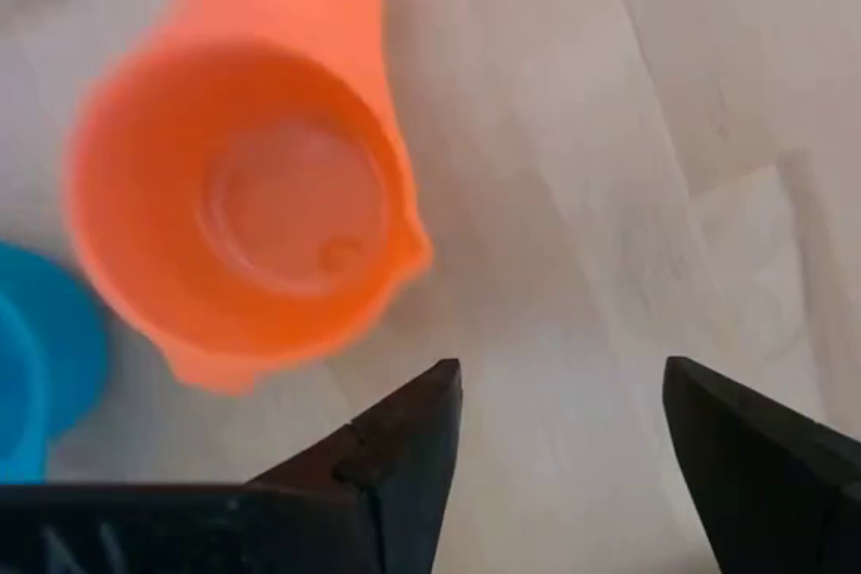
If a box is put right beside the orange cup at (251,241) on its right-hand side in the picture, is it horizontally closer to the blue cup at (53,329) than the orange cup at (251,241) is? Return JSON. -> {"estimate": "no"}
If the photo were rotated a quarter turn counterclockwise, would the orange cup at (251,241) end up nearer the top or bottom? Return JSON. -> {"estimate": "bottom"}
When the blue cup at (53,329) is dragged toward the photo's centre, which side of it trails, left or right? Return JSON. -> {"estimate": "left"}
